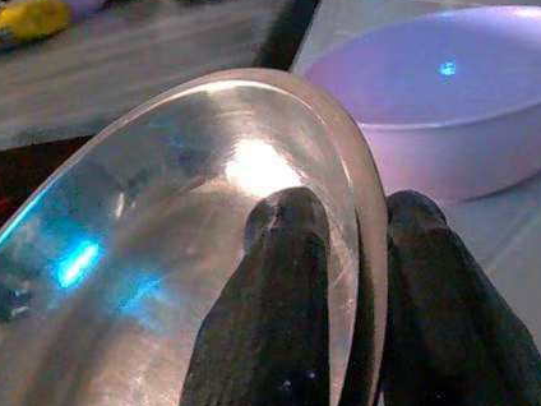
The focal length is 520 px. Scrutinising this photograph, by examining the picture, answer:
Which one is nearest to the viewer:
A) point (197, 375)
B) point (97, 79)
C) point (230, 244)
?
point (197, 375)

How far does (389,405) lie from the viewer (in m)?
0.070

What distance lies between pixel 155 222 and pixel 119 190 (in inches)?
0.68

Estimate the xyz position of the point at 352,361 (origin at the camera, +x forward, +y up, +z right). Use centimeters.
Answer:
(7.4, -2.2, 1.2)

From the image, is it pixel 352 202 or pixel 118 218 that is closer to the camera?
pixel 352 202

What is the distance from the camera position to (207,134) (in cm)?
16.4

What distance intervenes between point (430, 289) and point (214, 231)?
10.7cm

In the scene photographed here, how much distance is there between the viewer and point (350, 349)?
0.075 meters

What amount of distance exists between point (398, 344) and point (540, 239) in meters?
0.169

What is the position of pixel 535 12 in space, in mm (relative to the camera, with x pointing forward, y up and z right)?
(255, 98, 136)

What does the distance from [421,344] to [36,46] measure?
940mm

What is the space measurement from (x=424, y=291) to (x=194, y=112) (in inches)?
4.33

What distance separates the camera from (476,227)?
227 millimetres

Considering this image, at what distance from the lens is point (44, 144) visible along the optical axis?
1.760ft

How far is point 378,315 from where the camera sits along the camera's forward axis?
0.076 metres

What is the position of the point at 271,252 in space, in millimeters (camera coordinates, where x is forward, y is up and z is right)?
(74, -7, 0)

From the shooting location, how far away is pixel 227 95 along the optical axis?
0.492 feet

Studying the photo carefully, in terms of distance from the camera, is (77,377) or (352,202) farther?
(77,377)

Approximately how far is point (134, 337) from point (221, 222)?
0.046 meters

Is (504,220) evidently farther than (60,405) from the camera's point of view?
Yes

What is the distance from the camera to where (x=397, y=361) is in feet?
0.229

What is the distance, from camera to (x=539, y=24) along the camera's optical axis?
0.253 metres

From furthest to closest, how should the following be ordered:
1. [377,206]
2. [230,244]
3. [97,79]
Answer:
[97,79], [230,244], [377,206]
